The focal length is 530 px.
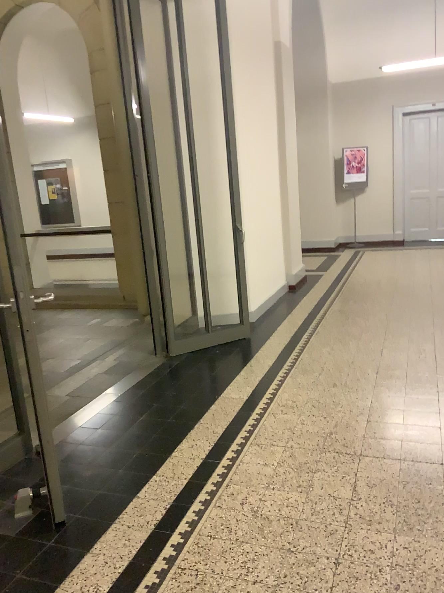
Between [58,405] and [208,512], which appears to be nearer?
[208,512]

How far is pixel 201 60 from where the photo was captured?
14.4ft

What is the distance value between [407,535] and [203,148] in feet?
11.2

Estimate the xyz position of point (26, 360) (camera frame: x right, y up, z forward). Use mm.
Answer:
(-827, -270, 2235)

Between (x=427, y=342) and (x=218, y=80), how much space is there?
2809mm

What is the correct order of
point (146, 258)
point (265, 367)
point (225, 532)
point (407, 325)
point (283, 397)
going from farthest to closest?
1. point (407, 325)
2. point (146, 258)
3. point (265, 367)
4. point (283, 397)
5. point (225, 532)

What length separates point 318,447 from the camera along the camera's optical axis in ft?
9.53

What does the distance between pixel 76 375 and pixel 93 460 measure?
1419 millimetres

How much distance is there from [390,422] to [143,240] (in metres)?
2.45

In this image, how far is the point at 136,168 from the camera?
14.1 feet

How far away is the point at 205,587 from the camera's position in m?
1.99

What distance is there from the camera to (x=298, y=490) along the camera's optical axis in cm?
253

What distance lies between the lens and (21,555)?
7.32ft

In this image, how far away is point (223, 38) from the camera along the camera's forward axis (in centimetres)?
443

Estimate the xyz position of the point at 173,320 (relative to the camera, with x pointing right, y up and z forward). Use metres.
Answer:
(-0.44, -0.22, 4.86)

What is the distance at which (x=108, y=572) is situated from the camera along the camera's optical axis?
6.87 feet

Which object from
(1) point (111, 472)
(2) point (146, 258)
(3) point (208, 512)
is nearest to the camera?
(3) point (208, 512)

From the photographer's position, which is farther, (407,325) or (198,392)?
(407,325)

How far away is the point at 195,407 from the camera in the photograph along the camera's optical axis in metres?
3.58

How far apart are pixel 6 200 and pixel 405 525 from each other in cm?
257

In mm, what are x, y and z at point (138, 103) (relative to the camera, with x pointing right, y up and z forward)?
(-657, 1521, 4173)

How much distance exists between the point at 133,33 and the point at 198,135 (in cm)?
92
